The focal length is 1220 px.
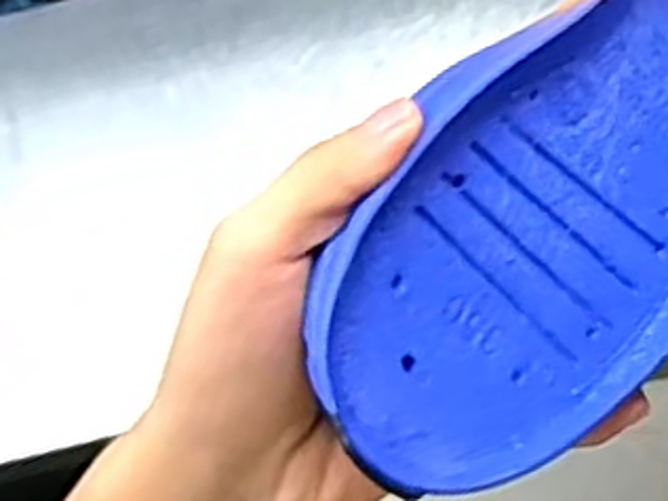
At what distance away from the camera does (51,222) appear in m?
0.66

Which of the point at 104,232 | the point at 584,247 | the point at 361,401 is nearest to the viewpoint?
the point at 361,401

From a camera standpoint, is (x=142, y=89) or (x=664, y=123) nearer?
(x=664, y=123)

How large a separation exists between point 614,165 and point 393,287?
0.244 ft

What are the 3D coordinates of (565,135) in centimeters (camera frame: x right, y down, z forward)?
(6.2, -3.1, 32.0)

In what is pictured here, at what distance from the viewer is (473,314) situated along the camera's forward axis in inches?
12.06

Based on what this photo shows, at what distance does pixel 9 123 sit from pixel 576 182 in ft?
1.35

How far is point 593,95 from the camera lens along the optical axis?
323 mm

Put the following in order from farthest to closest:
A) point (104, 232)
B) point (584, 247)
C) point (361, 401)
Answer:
1. point (104, 232)
2. point (584, 247)
3. point (361, 401)

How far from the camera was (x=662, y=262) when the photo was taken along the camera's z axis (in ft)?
1.07

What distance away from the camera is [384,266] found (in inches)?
11.71

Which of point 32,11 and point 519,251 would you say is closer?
point 519,251

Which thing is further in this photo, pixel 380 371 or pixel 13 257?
pixel 13 257

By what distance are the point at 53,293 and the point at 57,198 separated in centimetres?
4.8

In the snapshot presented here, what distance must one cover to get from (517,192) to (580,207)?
1.9cm

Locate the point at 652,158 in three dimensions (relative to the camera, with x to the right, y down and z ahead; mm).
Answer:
(88, -25, 329)

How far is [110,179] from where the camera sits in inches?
25.76

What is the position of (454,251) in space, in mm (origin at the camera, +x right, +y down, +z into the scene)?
(30, 0, 307)

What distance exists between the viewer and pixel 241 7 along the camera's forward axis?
658 mm

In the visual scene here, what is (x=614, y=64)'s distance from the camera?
32.5 centimetres

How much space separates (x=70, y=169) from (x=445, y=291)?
390 mm

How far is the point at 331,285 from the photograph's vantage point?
28.8 cm

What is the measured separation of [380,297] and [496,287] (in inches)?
1.29
